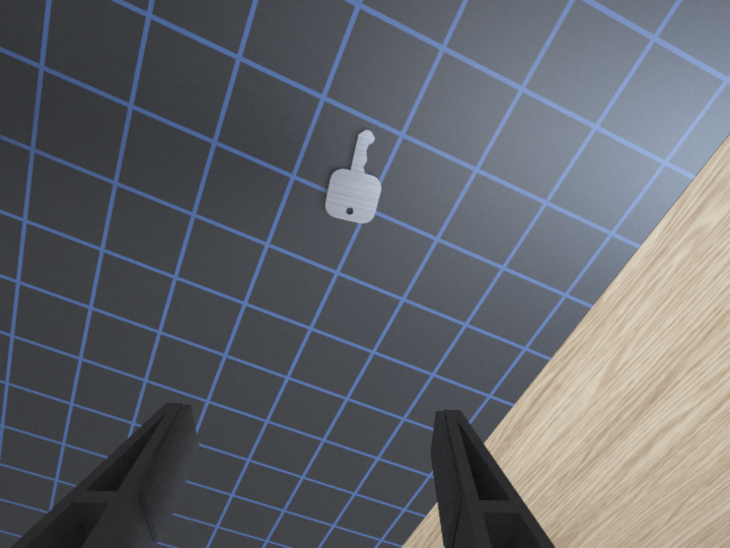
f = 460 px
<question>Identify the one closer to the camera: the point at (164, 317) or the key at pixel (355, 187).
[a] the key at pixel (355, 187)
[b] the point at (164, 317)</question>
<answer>a</answer>
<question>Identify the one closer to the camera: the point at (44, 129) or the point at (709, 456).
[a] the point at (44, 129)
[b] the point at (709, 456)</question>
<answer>a</answer>
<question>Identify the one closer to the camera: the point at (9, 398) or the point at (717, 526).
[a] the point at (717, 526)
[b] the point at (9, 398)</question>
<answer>b</answer>
